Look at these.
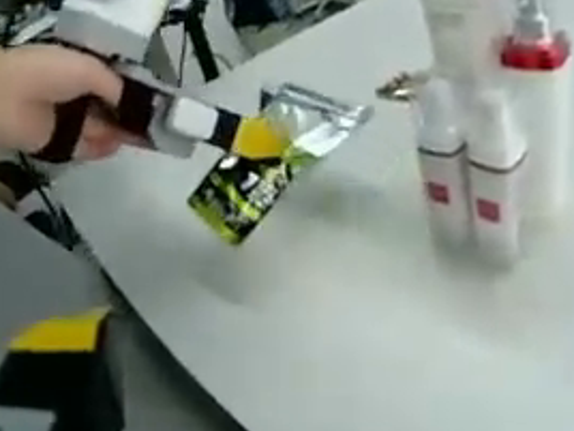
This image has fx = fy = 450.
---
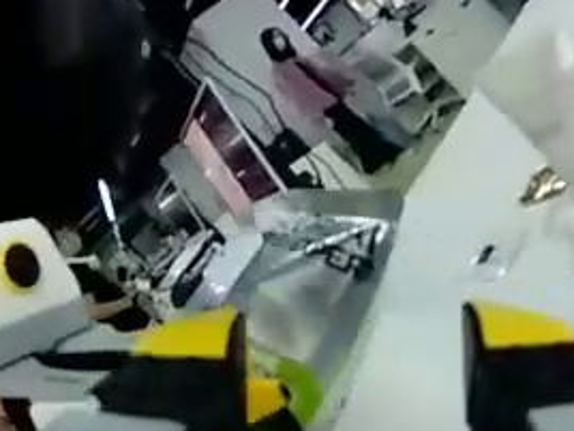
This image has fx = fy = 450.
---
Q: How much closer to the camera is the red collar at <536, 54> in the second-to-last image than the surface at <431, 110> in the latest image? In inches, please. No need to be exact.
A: 127
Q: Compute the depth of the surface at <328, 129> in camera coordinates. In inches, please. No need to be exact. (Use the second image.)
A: 144
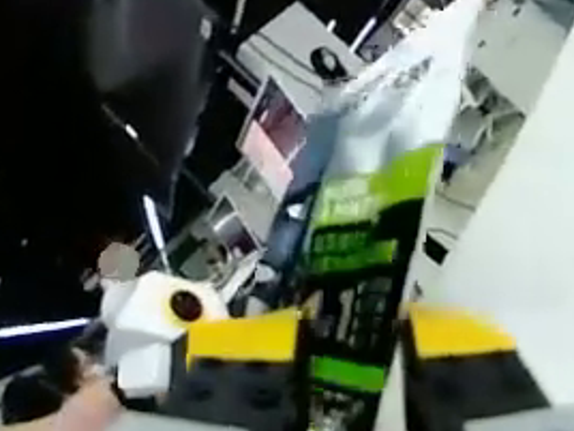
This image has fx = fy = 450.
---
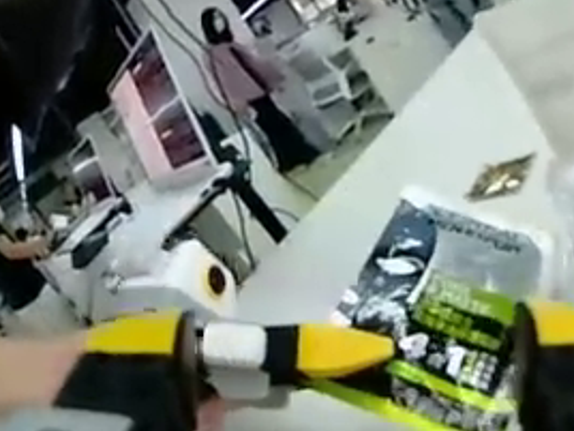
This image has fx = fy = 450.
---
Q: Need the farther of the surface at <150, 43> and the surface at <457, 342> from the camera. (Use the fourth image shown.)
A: surface at <150, 43>
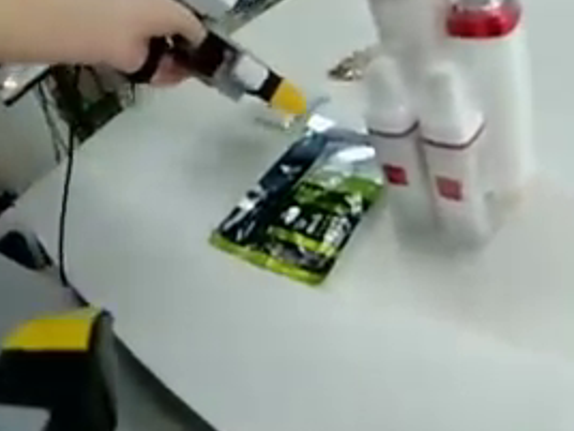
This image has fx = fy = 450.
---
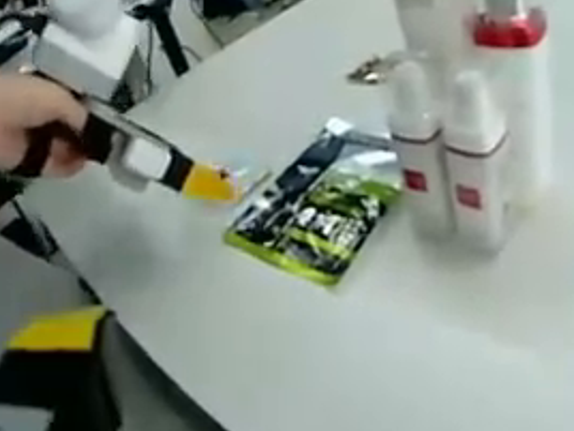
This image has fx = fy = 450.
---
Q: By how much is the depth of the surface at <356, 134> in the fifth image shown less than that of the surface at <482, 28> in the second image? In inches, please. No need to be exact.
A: 80
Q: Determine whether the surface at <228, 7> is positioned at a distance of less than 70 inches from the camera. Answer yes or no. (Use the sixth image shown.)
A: no
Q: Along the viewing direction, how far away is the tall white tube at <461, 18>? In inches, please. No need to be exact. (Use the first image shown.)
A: 9
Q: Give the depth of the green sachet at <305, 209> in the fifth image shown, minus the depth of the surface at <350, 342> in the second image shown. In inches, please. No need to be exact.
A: 8
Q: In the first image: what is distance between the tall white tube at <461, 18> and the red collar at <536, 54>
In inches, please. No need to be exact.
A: 2
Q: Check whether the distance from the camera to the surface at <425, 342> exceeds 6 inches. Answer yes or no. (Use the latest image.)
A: yes
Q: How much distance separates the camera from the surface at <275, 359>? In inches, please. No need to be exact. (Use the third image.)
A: 4
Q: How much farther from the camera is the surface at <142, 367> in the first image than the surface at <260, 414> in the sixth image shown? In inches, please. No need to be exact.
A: 3
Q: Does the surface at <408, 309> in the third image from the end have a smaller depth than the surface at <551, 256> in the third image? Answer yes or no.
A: yes
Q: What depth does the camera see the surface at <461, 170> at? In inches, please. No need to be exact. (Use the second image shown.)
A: 25
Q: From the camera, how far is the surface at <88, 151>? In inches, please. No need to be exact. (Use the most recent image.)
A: 12
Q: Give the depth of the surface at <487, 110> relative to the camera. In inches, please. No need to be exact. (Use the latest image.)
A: 8
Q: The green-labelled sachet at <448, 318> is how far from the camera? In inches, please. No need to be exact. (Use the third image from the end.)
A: 8
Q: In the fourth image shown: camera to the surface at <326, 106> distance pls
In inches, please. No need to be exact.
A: 139
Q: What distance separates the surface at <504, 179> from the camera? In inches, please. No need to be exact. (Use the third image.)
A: 25
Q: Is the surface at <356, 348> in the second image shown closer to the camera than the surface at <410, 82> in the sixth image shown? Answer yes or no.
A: yes
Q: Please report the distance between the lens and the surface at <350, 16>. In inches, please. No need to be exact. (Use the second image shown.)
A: 187
